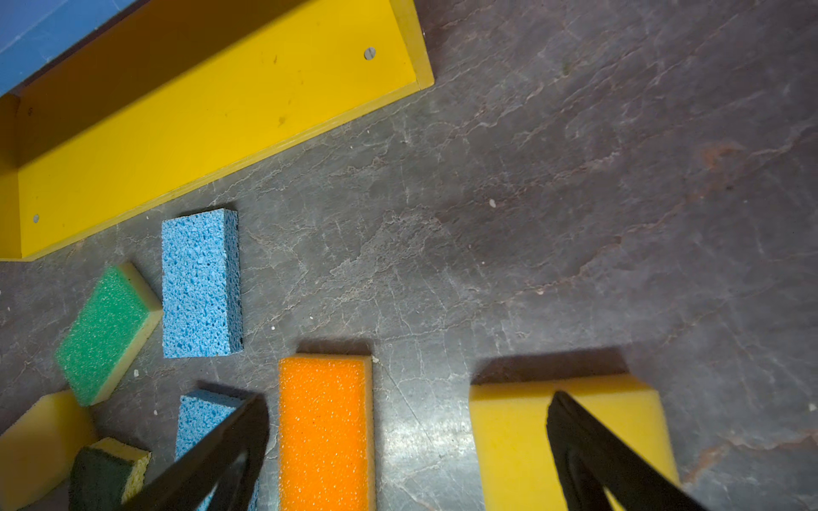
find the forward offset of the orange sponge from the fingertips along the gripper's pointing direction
0.066 m
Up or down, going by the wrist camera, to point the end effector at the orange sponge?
down
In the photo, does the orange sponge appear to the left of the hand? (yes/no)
yes
